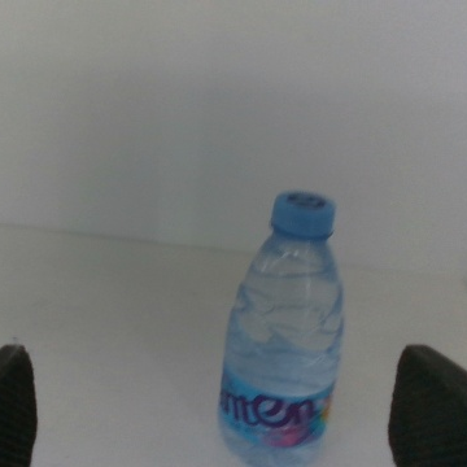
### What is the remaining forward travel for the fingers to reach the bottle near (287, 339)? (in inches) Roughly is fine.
7 in or so.

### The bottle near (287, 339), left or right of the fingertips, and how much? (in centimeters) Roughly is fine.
Something like 5 cm right.

